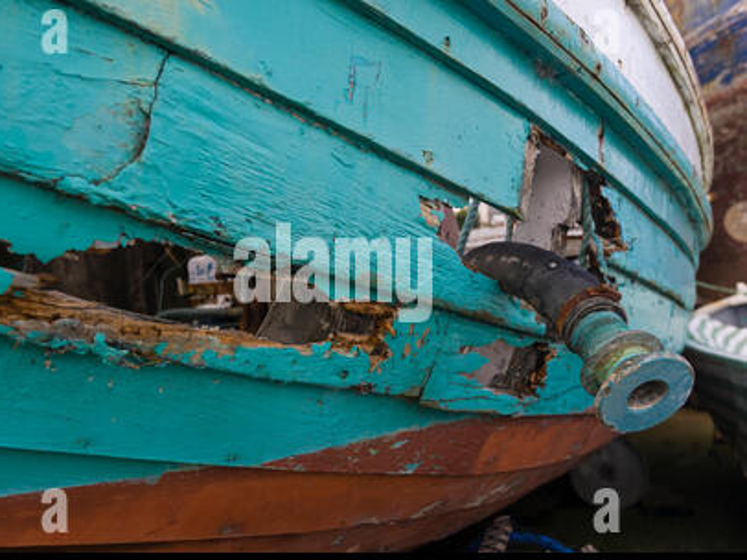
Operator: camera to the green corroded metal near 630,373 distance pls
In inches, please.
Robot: 28.0 in
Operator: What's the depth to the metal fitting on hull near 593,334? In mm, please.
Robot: 792 mm
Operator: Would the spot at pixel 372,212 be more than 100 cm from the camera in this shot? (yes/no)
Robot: No
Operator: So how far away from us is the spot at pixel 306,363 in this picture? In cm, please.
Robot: 83.8 cm
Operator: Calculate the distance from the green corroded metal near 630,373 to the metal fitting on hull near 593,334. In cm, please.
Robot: 9.4 cm
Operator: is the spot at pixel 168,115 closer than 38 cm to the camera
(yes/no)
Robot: No
